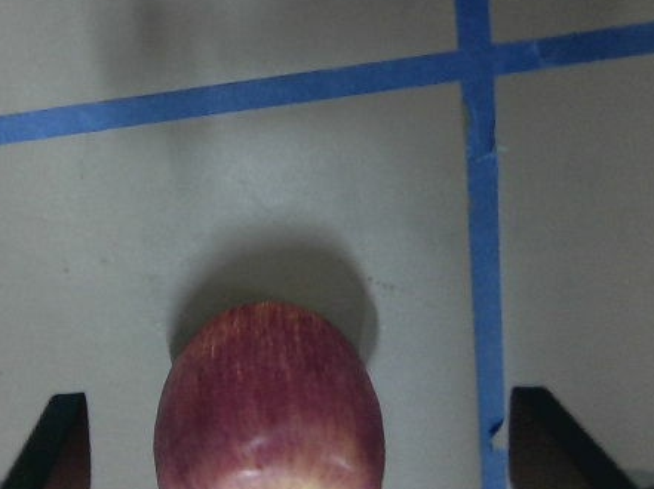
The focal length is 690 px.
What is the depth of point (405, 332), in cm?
21.9
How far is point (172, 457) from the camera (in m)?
0.179
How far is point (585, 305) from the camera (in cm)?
21.3
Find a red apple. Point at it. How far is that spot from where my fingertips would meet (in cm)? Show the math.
Where the fingertips would meet: pixel (294, 404), depth ≈ 16.0 cm
Red apple: pixel (269, 426), depth ≈ 17.1 cm
Ahead = object depth - fingertip depth = 17.1 - 16.0 = 1.1 cm
Right of the fingertips ≈ -0.5 cm
Down from the fingertips ≈ 0.9 cm
Distance = sqrt(ahead^2 + right^2 + down^2) = sqrt(1.1^2 + (-0.5)^2 + 0.9^2) = 1.5 cm
